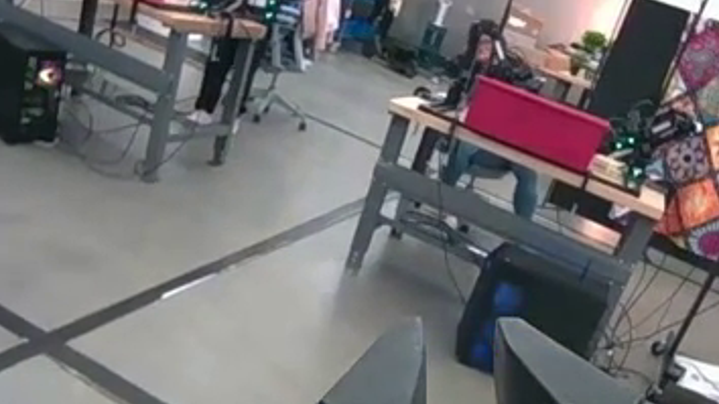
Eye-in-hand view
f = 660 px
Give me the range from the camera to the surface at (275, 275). 10.0 ft
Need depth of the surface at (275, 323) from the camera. 8.7 ft
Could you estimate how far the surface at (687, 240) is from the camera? 13.3 ft
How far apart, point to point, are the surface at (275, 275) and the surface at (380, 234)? 3.0 ft
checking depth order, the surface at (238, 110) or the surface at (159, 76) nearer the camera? the surface at (159, 76)
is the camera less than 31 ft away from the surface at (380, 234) yes
